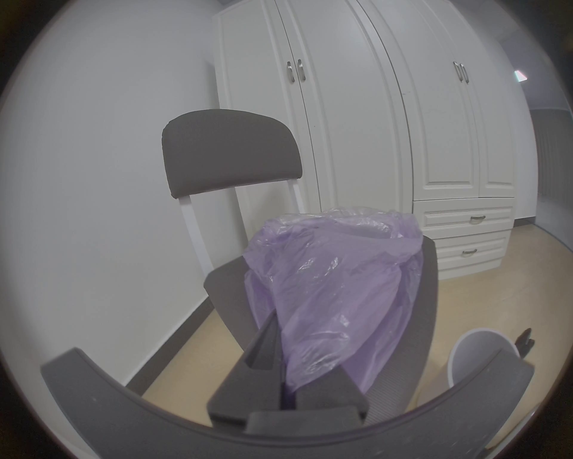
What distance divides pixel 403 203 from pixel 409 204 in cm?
3.0

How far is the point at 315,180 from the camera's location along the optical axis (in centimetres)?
61.7

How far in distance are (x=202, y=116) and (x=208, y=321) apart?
2.839ft

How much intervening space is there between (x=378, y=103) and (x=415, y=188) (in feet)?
1.219

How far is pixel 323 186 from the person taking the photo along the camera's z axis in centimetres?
61.7

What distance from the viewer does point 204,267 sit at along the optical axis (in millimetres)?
310

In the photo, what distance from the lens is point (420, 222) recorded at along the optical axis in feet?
1.770

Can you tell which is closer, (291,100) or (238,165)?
(238,165)

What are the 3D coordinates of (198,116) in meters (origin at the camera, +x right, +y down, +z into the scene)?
(-0.196, -0.252, 0.267)

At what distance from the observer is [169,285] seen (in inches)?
21.75

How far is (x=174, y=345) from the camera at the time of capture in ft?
1.602

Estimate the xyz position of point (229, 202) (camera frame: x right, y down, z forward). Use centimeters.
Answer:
(-38.0, -18.7, 98.2)

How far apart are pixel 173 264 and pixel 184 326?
29.9cm

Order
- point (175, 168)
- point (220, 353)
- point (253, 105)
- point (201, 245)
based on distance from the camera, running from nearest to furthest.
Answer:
point (175, 168), point (201, 245), point (220, 353), point (253, 105)

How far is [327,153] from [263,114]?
0.323 meters

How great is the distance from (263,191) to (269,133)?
319mm

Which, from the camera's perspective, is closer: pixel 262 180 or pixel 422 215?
pixel 262 180

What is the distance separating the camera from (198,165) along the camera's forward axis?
0.276 m

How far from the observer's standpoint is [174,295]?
0.570 m

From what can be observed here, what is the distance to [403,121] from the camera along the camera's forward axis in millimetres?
430

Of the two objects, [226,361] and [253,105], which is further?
[253,105]

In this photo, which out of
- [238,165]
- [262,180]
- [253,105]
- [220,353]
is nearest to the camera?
[238,165]

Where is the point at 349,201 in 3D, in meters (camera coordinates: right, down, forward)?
(0.263, -0.119, 0.608)
